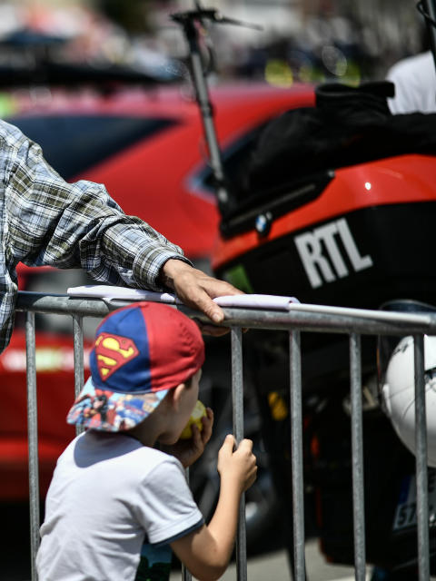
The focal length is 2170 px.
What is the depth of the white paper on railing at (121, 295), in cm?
508.2
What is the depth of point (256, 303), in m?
4.680
